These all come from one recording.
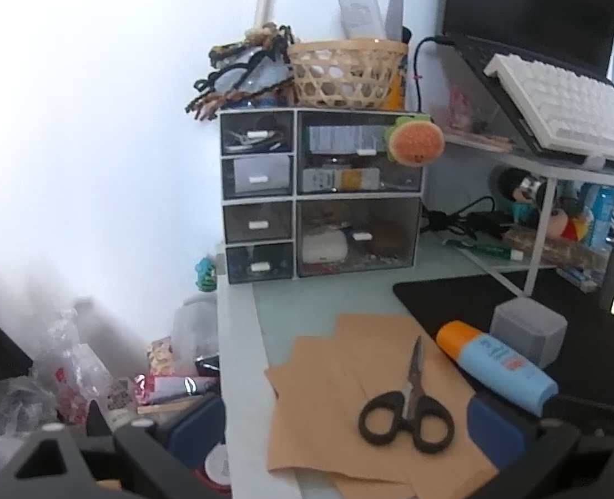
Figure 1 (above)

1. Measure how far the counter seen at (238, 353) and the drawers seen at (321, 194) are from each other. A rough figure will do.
0.19 meters
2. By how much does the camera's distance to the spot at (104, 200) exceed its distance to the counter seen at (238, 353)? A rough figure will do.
0.21 meters
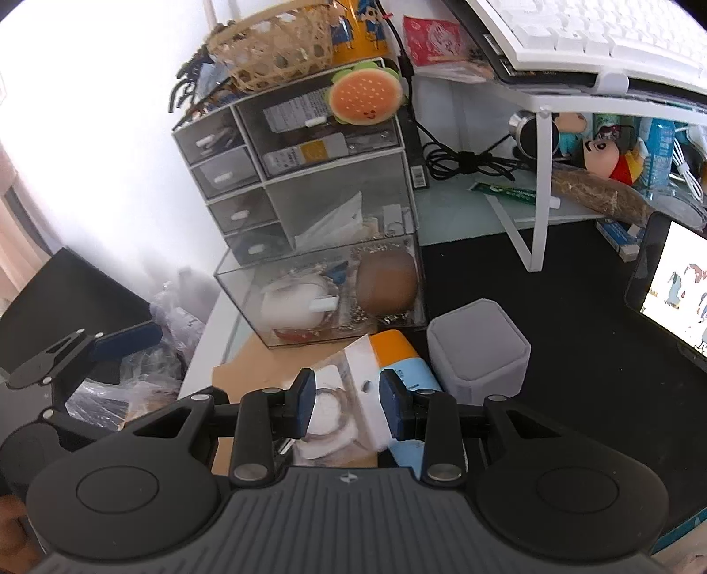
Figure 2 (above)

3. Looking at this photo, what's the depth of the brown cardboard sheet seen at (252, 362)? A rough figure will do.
0.27 meters
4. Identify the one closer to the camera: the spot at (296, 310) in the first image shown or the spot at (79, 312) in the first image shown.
The spot at (296, 310) in the first image shown
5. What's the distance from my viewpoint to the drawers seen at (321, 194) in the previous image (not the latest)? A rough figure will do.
0.44 meters
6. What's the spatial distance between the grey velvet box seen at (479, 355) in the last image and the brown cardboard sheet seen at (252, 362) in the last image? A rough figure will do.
0.19 meters
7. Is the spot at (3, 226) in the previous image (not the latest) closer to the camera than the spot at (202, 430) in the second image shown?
No
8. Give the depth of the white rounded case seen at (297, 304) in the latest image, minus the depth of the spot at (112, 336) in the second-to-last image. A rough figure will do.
-0.36 meters
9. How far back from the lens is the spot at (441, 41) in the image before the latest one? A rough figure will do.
0.47 meters
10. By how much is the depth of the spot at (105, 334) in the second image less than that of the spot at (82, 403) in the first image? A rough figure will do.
0.31 meters
